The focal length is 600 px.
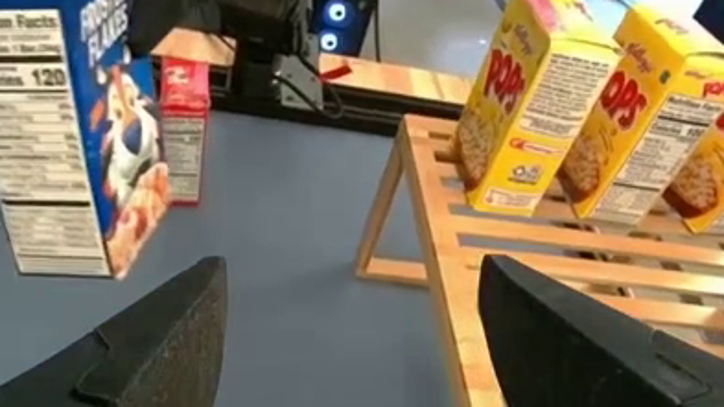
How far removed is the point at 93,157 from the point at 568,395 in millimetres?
170

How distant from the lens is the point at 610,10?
12.248ft

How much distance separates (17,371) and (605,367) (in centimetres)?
45.0

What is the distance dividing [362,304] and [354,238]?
3.35 inches

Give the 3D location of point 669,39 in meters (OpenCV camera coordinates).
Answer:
(0.175, -0.094, 0.354)

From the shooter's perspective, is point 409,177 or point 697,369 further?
point 409,177

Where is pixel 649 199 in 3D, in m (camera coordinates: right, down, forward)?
(0.185, -0.003, 0.404)

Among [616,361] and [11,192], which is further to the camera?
[11,192]

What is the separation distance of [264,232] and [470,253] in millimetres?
270

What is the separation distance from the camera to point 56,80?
178mm

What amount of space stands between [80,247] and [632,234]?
363 mm

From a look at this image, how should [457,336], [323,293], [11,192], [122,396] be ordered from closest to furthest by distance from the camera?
[122,396]
[11,192]
[457,336]
[323,293]

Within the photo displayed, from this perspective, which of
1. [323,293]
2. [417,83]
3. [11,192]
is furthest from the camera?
[417,83]

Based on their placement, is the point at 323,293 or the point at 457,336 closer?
the point at 457,336

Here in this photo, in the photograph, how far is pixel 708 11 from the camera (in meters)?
3.414

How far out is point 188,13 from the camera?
0.256m

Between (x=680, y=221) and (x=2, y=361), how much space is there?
49.7 centimetres

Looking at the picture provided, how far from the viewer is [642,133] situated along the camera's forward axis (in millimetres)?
366

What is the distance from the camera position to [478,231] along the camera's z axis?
1.249ft

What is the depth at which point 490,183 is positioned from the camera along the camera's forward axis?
375 mm

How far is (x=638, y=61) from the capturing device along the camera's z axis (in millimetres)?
376

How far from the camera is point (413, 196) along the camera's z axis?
41.3 centimetres

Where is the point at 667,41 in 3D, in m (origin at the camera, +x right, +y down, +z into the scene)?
(0.174, -0.093, 0.353)
